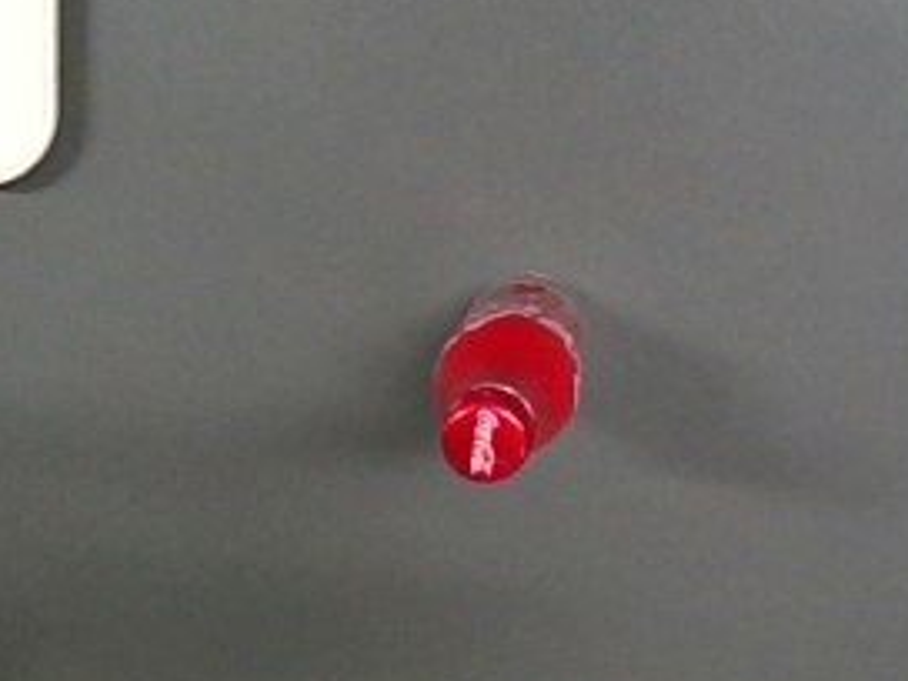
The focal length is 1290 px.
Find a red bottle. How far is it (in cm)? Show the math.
Position in the image: (515, 355)
Endpoints: (435, 376), (578, 384)
Size in pixels = sqrt((578 - 435)**2 + (384 - 376)**2) = 143 px
True size ~ 5.0 cm
Distance from the camera = focal length * true size / size in pixels = 1290 * 5.0 / 143 = 45.1 cm
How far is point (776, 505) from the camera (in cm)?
59.1
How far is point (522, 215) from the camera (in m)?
0.56
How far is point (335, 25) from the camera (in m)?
0.55
